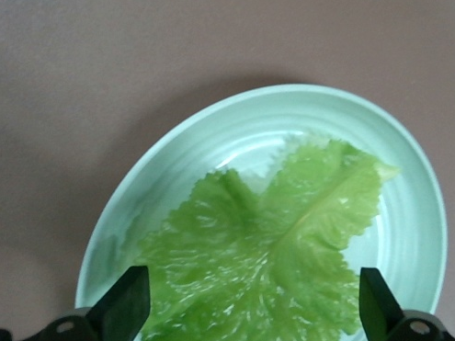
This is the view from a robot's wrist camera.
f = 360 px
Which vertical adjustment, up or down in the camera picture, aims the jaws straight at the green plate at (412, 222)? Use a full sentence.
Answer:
As shown by the wrist cam, the gripper reaches the green plate at (412, 222) in aim by moving up.
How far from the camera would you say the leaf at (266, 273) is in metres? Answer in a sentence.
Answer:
The distance between the camera and the leaf at (266, 273) comes out to 0.176 metres.
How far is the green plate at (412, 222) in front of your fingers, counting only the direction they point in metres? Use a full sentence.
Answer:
The approach-axis offset between the TCP and the green plate at (412, 222) is 0.051 metres.
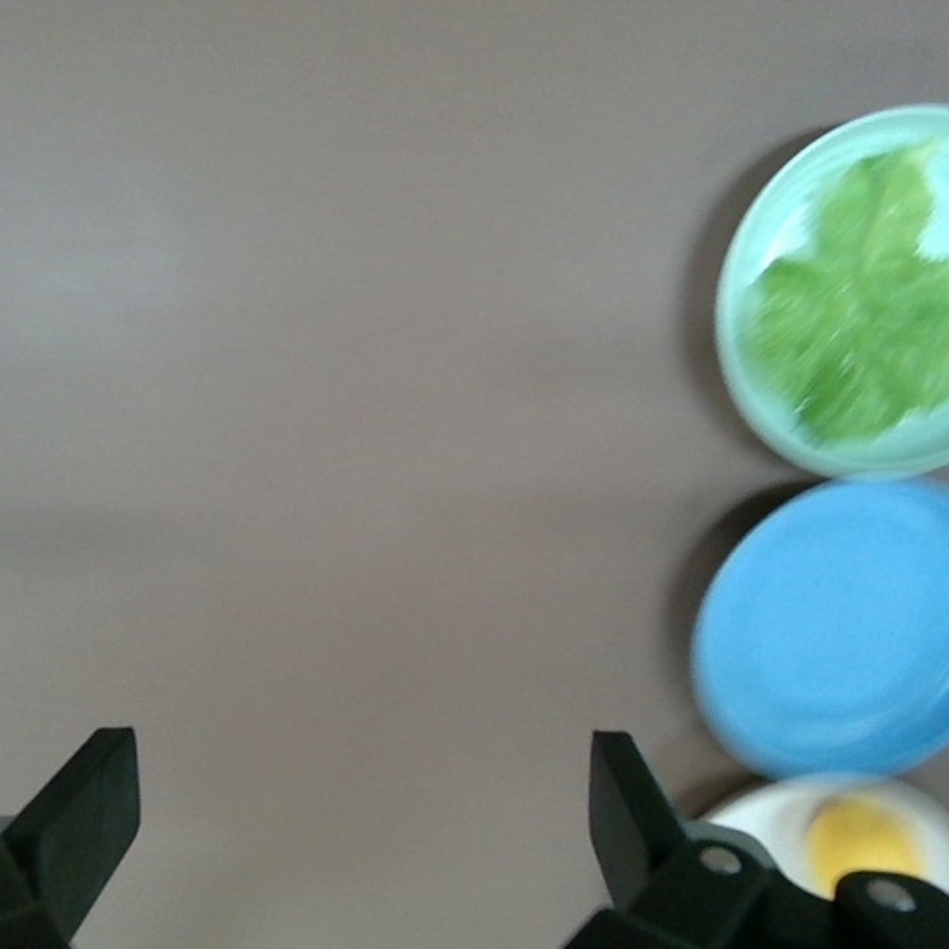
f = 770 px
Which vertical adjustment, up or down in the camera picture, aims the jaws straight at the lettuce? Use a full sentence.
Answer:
As shown by the wrist cam, the gripper reaches the lettuce in aim by moving up.
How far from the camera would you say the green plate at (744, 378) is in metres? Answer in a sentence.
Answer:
The distance between the camera and the green plate comes out to 0.437 metres.
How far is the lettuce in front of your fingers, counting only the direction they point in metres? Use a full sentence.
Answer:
The approach-axis offset between the TCP and the lettuce is 0.283 metres.
